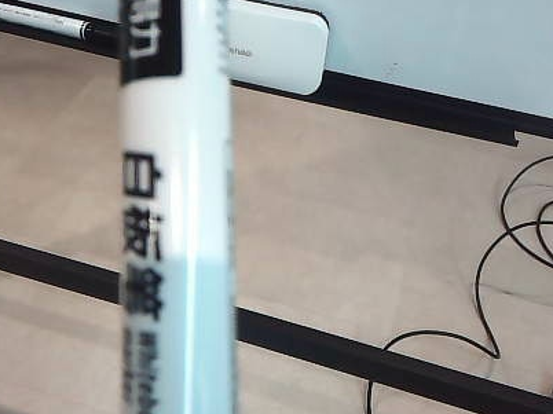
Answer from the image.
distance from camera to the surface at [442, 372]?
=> 71 cm
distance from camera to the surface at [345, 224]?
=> 134 cm
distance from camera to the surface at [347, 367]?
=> 73 cm
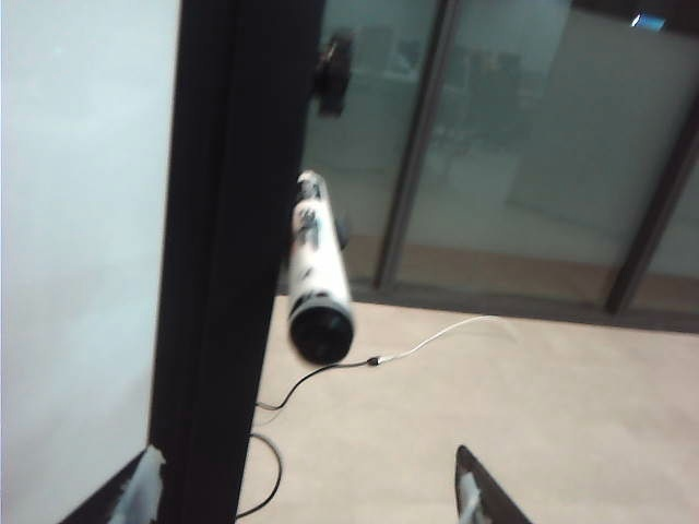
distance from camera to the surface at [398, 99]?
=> 165 cm
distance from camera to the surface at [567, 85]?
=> 168 cm
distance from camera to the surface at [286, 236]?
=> 15 cm
